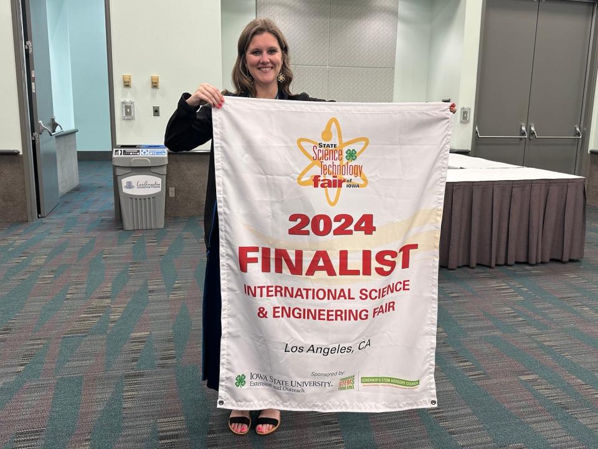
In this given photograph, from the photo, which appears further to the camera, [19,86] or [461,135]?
[461,135]

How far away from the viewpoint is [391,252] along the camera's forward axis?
1505 mm

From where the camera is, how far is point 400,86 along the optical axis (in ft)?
19.3

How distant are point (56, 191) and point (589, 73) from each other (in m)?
6.03

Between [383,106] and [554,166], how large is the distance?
5363mm

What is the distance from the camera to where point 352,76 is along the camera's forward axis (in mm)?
5594

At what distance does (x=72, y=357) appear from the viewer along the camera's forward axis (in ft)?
7.63

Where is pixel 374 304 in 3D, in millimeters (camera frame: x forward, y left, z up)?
(1512, -222, -233)

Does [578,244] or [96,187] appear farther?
[96,187]

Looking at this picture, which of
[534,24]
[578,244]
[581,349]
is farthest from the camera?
[534,24]

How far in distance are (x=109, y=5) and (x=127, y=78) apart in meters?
0.65

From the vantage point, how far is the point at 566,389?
212cm

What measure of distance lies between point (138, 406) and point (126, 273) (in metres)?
1.64

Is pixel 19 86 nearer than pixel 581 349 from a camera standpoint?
No

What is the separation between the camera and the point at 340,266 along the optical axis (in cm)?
149

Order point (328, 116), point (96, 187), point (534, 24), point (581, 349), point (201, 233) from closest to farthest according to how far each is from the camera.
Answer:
point (328, 116), point (581, 349), point (201, 233), point (534, 24), point (96, 187)

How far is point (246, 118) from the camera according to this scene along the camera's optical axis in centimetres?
146

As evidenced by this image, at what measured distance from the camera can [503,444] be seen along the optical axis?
177cm

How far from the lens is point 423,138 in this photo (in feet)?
4.88

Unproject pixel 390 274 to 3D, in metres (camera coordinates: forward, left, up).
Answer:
(1.52, -0.27, -0.15)

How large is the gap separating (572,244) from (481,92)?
2351mm

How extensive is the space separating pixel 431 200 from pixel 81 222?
13.6 feet

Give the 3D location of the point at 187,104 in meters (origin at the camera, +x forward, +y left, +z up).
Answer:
(1.57, 0.34, 0.36)
